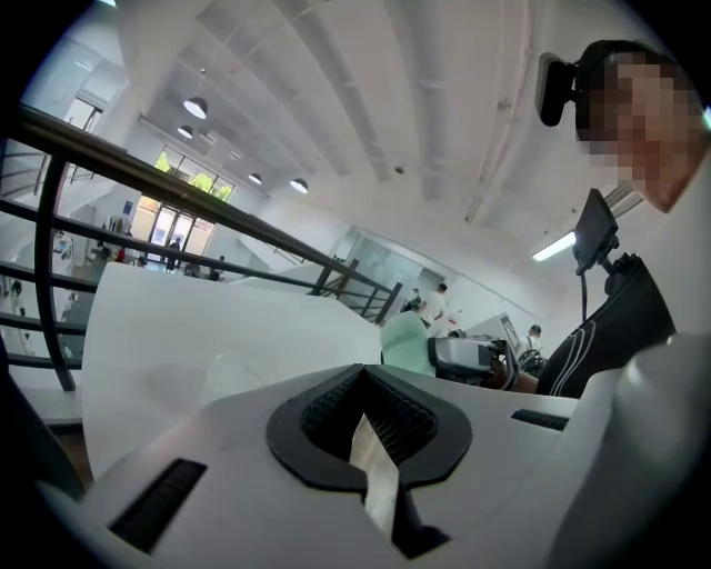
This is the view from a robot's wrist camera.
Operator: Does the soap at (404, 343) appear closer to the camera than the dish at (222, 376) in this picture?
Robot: Yep.
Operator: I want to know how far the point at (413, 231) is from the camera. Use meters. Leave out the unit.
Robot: 4.290
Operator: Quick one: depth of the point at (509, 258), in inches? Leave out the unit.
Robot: 129.0
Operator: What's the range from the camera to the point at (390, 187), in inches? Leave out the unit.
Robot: 184.5
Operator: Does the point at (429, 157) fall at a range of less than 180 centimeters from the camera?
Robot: Nope.
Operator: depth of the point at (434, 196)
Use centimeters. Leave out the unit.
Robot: 401.5
